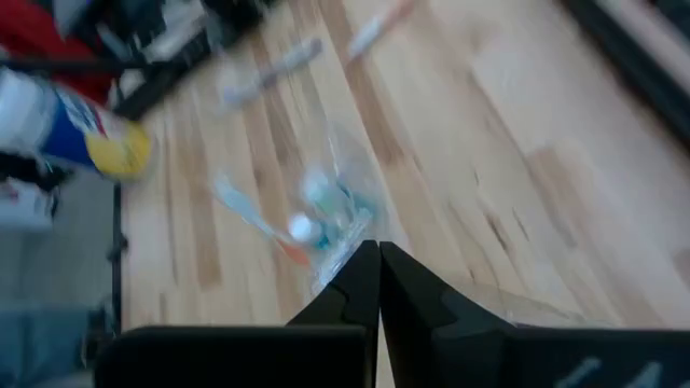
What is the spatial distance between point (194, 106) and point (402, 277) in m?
0.631

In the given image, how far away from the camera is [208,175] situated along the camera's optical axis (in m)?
0.547

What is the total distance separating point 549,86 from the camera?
1.072 ft

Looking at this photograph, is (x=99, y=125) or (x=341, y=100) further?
(x=99, y=125)

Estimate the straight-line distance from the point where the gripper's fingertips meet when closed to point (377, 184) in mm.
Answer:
285

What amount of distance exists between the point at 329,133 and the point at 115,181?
0.494 m

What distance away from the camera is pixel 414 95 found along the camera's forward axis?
0.398 metres

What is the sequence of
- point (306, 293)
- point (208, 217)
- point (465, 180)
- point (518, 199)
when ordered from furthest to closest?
point (208, 217) → point (306, 293) → point (465, 180) → point (518, 199)

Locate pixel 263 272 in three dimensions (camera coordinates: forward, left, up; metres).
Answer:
(0.442, 0.103, -0.097)

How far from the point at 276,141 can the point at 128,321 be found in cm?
37.6

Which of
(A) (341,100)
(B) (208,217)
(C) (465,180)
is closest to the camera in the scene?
(C) (465,180)

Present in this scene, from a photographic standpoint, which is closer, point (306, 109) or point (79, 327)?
point (306, 109)

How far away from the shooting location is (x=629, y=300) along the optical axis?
25.9 centimetres

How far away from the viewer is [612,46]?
29.8cm

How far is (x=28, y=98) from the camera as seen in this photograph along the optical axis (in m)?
0.479

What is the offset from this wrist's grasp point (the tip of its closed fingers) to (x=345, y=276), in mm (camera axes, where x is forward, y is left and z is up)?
(-30, 10, 0)

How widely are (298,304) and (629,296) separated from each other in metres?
0.307

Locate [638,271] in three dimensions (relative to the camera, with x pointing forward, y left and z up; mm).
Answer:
(260, -220, -57)

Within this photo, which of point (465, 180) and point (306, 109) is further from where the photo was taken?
point (306, 109)

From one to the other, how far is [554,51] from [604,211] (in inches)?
6.30

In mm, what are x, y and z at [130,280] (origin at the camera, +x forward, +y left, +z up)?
(578, 356, -142)

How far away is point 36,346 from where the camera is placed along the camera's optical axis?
1.642 feet

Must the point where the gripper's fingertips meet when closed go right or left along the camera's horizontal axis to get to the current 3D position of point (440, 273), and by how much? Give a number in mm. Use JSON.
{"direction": "right", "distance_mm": 80}

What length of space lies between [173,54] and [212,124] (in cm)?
19.4

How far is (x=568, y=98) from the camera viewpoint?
316mm

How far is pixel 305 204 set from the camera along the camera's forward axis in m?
0.436

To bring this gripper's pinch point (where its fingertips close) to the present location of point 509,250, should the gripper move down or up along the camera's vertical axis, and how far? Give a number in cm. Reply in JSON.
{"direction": "down", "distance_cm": 3.0}
